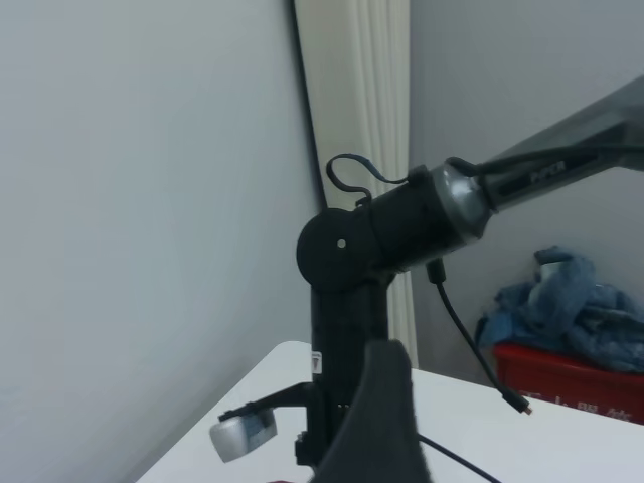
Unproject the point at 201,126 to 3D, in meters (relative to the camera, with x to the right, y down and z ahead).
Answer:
(-0.206, -0.201, 1.004)

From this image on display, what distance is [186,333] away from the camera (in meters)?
1.04

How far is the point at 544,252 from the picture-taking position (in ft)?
5.09

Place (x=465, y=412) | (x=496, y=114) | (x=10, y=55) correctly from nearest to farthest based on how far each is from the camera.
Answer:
1. (x=10, y=55)
2. (x=465, y=412)
3. (x=496, y=114)

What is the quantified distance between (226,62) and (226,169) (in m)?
0.18

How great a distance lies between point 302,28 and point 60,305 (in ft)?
2.42

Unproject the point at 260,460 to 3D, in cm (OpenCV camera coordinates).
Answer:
(-10.4, 32.1, 94.2)

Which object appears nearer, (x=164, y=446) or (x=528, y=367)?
(x=164, y=446)

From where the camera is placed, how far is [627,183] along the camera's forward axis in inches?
54.22

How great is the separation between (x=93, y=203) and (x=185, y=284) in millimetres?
245

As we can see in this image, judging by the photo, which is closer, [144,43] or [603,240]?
[144,43]

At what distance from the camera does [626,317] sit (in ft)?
4.69

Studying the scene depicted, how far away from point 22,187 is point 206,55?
1.295 feet

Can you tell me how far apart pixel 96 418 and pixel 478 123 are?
39.94 inches

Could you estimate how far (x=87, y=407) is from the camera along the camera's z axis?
0.85 m

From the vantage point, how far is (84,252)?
817 millimetres

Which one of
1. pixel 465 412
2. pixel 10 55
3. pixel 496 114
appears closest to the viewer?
pixel 10 55

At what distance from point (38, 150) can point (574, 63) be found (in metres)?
1.03

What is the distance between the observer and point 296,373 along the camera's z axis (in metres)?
1.15

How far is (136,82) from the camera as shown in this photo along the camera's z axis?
862 millimetres

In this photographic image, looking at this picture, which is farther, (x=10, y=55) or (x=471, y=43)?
(x=471, y=43)

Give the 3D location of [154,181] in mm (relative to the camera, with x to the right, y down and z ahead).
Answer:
(-259, -102, 921)

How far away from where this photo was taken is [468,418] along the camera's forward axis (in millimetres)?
982
